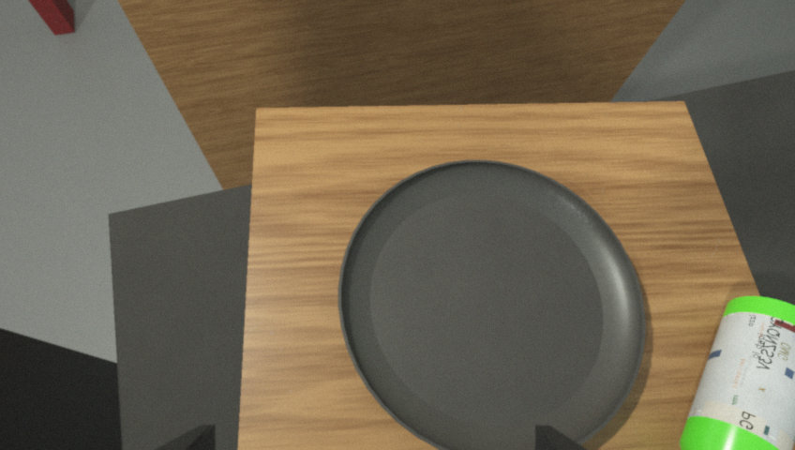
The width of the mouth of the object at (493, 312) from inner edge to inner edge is 23.7 cm.
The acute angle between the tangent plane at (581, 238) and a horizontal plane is 24 degrees.
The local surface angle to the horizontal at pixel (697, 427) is 78 degrees.
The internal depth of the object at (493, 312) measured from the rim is 1.8 cm.
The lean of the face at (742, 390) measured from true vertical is 50 degrees.
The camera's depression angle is 66 degrees.
